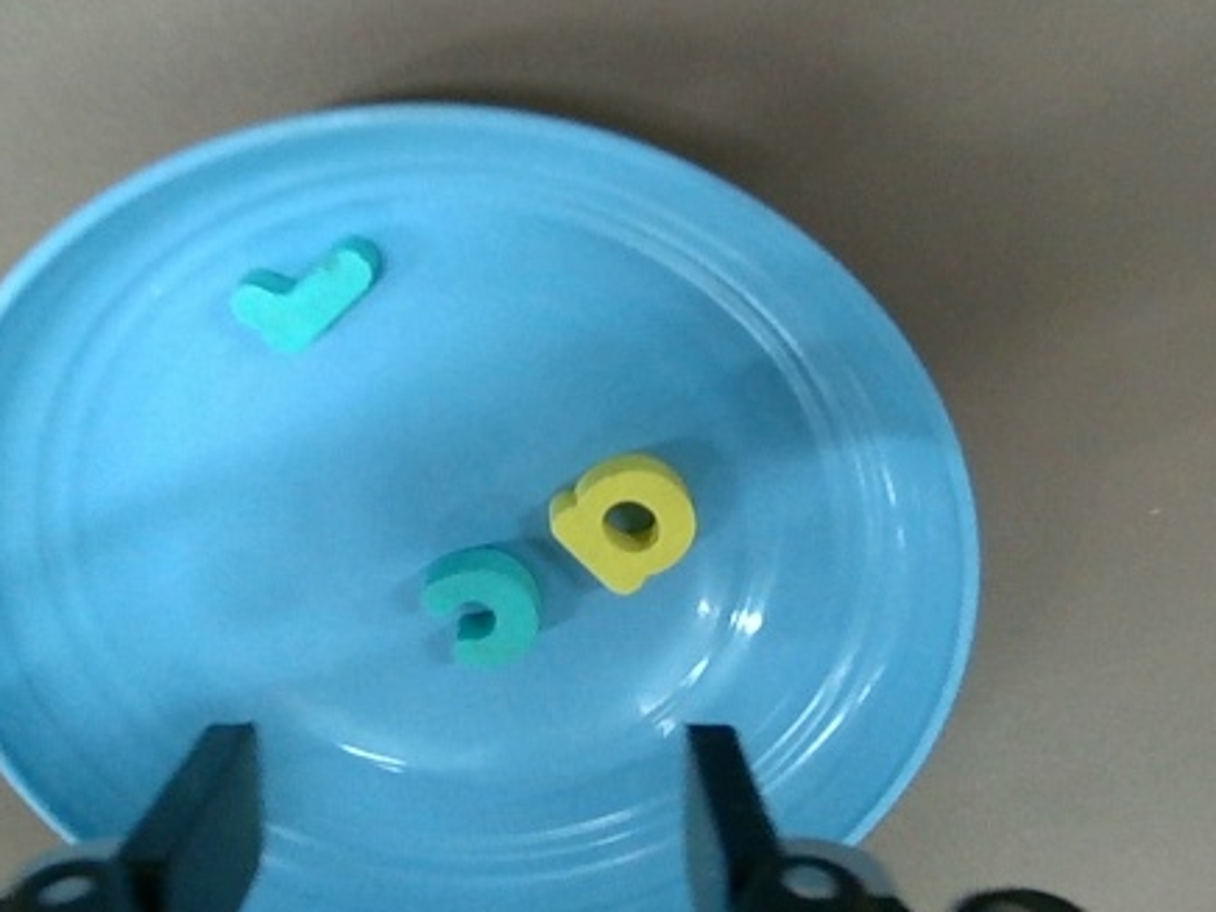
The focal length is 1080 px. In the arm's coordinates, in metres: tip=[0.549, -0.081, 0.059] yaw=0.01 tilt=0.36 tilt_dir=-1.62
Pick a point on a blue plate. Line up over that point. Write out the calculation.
Blue plate: pixel (85, 492)
Going straight down, the gripper lands at: (490, 563)
Gap right in the picture ≈ -0.078 m
Gap up in the picture ≈ 0.017 m
Picture right, in the arm's axes = (cos(yaw), sin(yaw)) = (cos(0.01), sin(0.01)) = (1.000, 0.010)
Picture up, in the arm's axes = (-sin(yaw), cos(yaw)) = (-0.010, 1.000)
Move = gap right * picture right + gap up * picture up = -0.078 * (1.000, 0.010) + 0.017 * (-0.010, 1.000) = (-0.078, 0.016) m
Goal = tip + move = (0.549, -0.081) + (-0.078, 0.016) = (0.471, -0.065) m
Distance to move = sqrt((-0.078)^2 + 0.016^2) = 0.080 m
Lined up already (within 0.02 m)? 0.080 >= 0.02, so no
